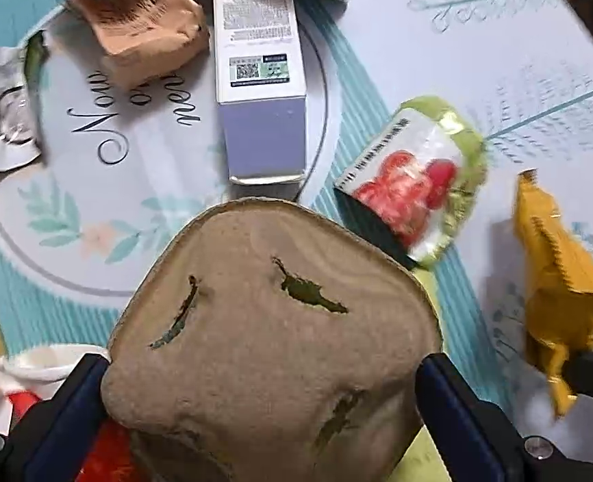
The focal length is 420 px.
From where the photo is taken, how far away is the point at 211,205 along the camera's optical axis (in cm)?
18.3

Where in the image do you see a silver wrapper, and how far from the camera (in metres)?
(1, 113), 0.179 metres

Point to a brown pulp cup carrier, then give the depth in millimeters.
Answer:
(270, 359), 96 millimeters

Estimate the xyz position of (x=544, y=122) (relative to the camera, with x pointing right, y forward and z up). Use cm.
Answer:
(13.8, 19.9, 6.5)

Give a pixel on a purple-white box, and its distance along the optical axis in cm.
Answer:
(261,86), 15.6 cm

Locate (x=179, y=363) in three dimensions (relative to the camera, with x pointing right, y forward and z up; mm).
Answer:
(-27, 94, -29)

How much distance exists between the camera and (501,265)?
0.184m

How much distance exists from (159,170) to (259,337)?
0.383 ft

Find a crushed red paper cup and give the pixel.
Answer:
(97,475)

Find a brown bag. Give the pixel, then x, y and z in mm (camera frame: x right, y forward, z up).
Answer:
[144, 29], at (-67, 165, 97)

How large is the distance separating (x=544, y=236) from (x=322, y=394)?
0.109 meters

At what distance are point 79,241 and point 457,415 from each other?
17.0cm

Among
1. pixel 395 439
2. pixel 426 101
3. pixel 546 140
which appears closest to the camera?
pixel 395 439

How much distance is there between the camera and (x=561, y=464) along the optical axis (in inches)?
2.59

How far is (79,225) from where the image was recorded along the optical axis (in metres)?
0.179

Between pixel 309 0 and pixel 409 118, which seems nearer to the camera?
pixel 409 118

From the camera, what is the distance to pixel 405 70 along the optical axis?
0.654 ft

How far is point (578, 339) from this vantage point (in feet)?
0.428

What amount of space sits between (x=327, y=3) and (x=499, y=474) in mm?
224

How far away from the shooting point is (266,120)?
160 millimetres

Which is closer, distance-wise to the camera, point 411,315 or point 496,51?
point 411,315

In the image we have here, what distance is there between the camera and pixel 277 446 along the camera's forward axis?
9.1cm

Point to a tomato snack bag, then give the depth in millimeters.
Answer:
(417, 179), 160 millimeters
